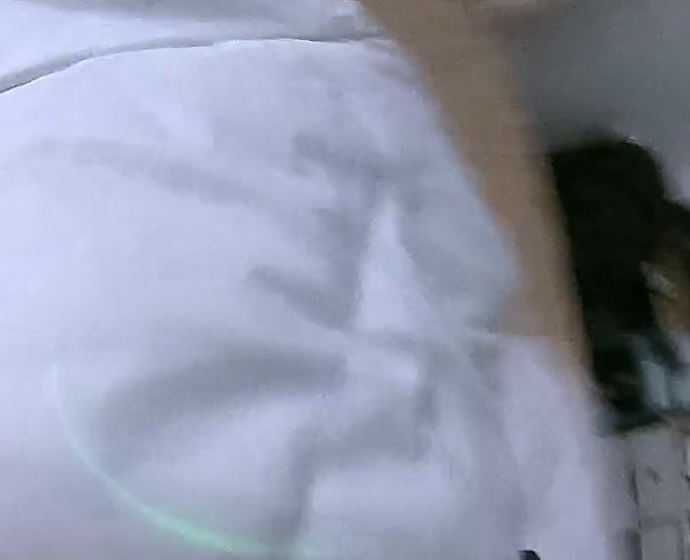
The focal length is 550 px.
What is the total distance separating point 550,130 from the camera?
189.6 centimetres

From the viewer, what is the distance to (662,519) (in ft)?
4.496

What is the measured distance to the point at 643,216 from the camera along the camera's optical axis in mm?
1508

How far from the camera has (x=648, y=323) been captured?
63.14 inches

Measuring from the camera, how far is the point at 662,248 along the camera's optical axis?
1.595m

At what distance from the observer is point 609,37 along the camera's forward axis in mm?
1518

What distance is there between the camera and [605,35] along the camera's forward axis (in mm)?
1513

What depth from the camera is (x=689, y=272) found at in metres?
1.719

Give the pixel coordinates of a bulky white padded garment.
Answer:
[186,362]

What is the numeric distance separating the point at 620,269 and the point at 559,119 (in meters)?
0.628

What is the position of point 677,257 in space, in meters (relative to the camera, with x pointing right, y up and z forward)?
(1.157, 0.141, 1.684)

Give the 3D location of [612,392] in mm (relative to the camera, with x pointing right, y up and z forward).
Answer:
(879, -327, 1624)
